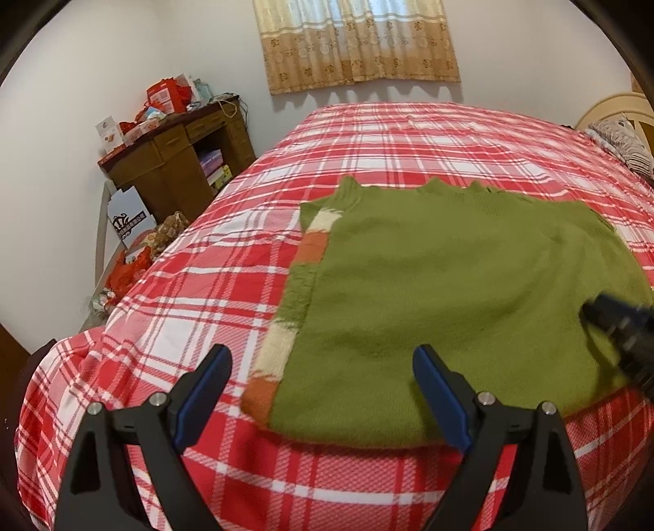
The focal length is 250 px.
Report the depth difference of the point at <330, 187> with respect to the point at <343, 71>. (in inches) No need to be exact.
-42 inches
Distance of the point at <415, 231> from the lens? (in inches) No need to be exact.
8 inches
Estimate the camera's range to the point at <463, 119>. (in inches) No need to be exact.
22 inches
